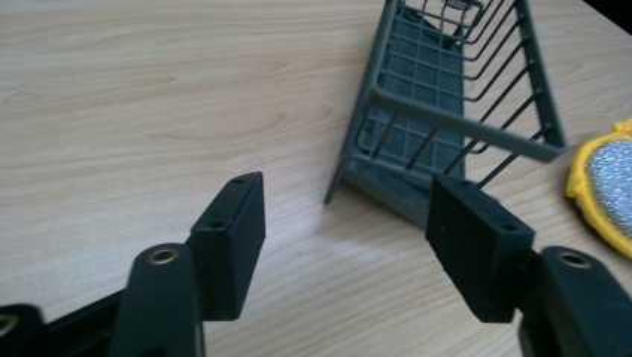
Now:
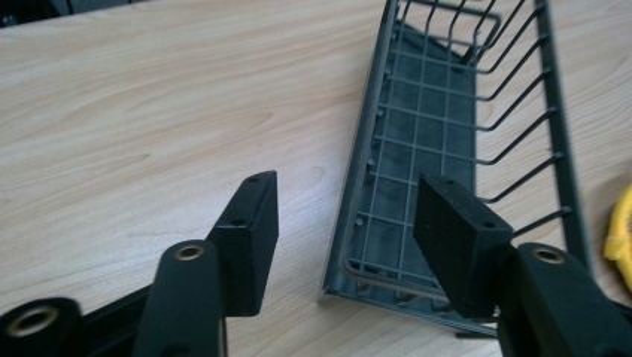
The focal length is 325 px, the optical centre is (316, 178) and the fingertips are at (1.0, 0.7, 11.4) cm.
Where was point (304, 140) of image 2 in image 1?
[315, 86]
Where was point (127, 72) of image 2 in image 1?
[159, 16]
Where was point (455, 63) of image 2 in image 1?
[445, 50]
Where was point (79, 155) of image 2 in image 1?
[110, 70]
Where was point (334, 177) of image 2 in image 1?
[340, 115]
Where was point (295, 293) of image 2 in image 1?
[303, 196]
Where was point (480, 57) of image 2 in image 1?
[466, 47]
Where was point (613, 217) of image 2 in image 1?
[573, 163]
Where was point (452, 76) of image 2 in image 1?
[443, 55]
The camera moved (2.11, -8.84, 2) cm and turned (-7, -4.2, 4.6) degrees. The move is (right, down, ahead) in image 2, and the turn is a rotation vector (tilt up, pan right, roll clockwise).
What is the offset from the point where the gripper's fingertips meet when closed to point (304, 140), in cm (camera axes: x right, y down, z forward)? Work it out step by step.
In image 1: (315, 86)
Lens distortion: small
With the camera's turn undone = (315, 86) rotated by (7, 4.2, -4.6) degrees = (330, 41)
Parallax in y = 41 - 140 = -99 px
Pixels from centre = 41 - 178 = -137 px
Depth = (focal length * move down - pixels from centre * move ahead) / parallax = (325 * (-8.84) - (-137) * 2) / (-99) = (-2873 - (-274)) / (-99) = -2599 / (-99) = 26.3 cm
Right of the camera = (x - centre x) * depth / focal length = (304 - 316) * 26.3 / 325 = -1.0 cm
Down from the camera = (y - centre y) * depth / focal length = (140 - 178) * 26.3 / 325 = -3.1 cm
Offset = (right, down, depth) - fingertips = (-1.0, -3.1, 26.3) - (1.0, 0.7, 11.4) = (-2.0, -3.8, 14.9) cm
Between the fingers? no
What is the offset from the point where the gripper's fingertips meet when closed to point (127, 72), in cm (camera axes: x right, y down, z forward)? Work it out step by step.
In image 1: (159, 16)
Lens distortion: small
With the camera's turn undone = (159, 16) rotated by (7, 4.2, -4.6) degrees = (164, -17)
Parallax in y = -17 - 72 = -89 px
Pixels from centre = -17 - 178 = -195 px
Depth = (focal length * move down - pixels from centre * move ahead) / parallax = (325 * (-8.84) - (-195) * 2) / (-89) = (-2873 - (-390)) / (-89) = -2483 / (-89) = 27.9 cm
Right of the camera: about -16.4 cm
Down from the camera: about -9.3 cm
Offset = (right, down, depth) - fingertips = (-16.4, -9.3, 27.9) - (1.0, 0.7, 11.4) = (-17.4, -10.0, 16.5) cm
Between the fingers? no
